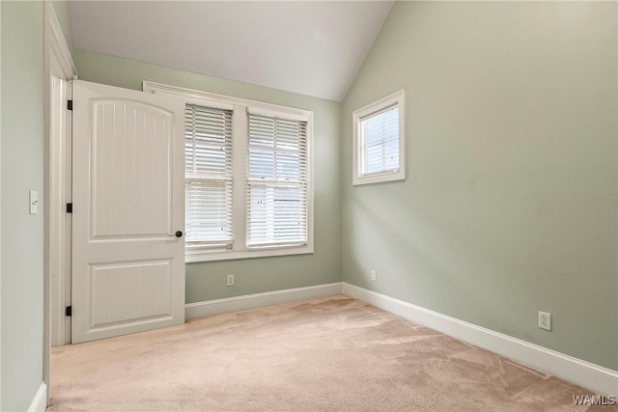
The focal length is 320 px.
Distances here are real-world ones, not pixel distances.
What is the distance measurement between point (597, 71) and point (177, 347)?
3.50m

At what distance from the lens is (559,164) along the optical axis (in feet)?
6.91

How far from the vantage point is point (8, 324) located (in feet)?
4.39

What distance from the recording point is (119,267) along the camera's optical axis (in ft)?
9.05

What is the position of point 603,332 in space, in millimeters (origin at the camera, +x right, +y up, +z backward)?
(1780, -766, -1916)

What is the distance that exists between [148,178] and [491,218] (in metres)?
2.95

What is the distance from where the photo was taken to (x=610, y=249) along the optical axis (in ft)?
6.17

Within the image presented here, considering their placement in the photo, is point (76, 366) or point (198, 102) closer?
point (76, 366)

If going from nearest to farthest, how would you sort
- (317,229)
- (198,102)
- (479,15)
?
(479,15)
(198,102)
(317,229)

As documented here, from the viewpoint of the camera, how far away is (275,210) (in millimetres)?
3801

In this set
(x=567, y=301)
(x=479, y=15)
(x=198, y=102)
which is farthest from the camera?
(x=198, y=102)

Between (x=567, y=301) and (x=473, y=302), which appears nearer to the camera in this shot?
(x=567, y=301)

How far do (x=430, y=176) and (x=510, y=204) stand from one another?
0.77 m

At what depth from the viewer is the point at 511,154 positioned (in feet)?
7.78

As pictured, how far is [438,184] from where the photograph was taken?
2922 millimetres

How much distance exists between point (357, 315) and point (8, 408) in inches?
106

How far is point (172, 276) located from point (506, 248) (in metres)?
2.87

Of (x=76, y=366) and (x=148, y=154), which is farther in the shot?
(x=148, y=154)

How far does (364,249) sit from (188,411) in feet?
8.35

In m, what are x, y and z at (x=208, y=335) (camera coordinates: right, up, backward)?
(-0.89, -1.15, -2.80)

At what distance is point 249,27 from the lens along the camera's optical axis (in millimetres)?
3125

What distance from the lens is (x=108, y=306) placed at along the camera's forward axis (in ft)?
8.91

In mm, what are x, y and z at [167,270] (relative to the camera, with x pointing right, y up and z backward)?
(-1326, -606, -2967)
